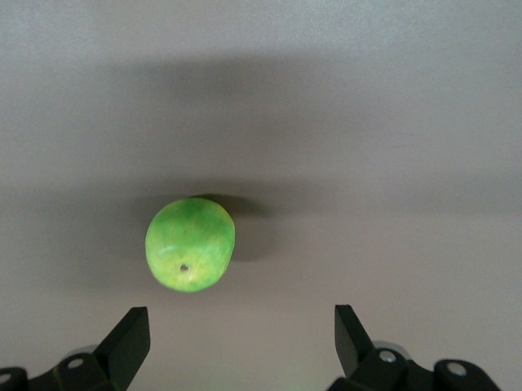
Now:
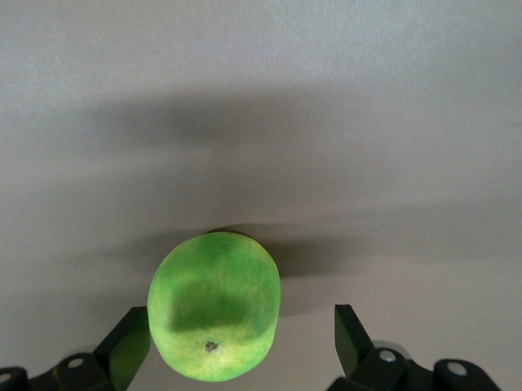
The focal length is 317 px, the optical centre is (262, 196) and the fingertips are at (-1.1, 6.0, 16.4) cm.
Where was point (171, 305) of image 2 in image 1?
[161, 240]
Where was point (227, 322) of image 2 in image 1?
[195, 253]
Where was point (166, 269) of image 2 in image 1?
[159, 218]
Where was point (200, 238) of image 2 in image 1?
[183, 200]
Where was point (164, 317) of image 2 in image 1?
[156, 247]
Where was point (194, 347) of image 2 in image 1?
[173, 267]
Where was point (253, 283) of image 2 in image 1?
[213, 232]
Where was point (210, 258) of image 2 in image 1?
[188, 213]
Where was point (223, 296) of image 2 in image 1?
[193, 237]
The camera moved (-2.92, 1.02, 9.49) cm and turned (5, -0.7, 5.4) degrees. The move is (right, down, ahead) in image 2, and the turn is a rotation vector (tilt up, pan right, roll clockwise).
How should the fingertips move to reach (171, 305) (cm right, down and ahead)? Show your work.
Same point in image 1: (161, 240)
Lens distortion: small
With the camera's turn undone = (161, 240) rotated by (-5, 0.7, -5.4) degrees = (169, 278)
Disparity in y = 278 - 305 = -27 px
Pixels from centre = 278 - 196 = 82 px
Depth = (focal length * move down - pixels from centre * move ahead) / disparity = (317 * 1.02 - 82 * 9.49) / (-27) = (323.34 - 778.18) / (-27) = -454.84 / (-27) = 16.8 cm
Right of the camera = (x - centre x) * depth / focal length = (171 - 262) * 16.8 / 317 = -4.8 cm
Down from the camera = (y - centre y) * depth / focal length = (305 - 196) * 16.8 / 317 = 5.8 cm
Offset = (right, down, depth) - fingertips = (-4.8, 5.8, 16.8) - (-1.1, 6.0, 16.4) = (-3.7, -0.2, 0.4) cm
Between the fingers? maybe
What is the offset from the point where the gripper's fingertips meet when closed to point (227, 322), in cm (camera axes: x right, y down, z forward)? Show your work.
Same point in image 1: (195, 253)
Lens distortion: small
With the camera's turn undone = (195, 253) rotated by (-5, 0.7, -5.4) degrees = (205, 288)
Disparity in y = 288 - 322 = -34 px
Pixels from centre = 288 - 196 = 92 px
Depth = (focal length * move down - pixels from centre * move ahead) / disparity = (317 * 1.02 - 92 * 9.49) / (-34) = (323.34 - 873.08) / (-34) = -549.74 / (-34) = 16.2 cm
Right of the camera = (x - centre x) * depth / focal length = (227 - 262) * 16.2 / 317 = -1.8 cm
Down from the camera = (y - centre y) * depth / focal length = (322 - 196) * 16.2 / 317 = 6.4 cm
Offset = (right, down, depth) - fingertips = (-1.8, 6.4, 16.2) - (-1.1, 6.0, 16.4) = (-0.7, 0.4, -0.2) cm
Between the fingers? yes
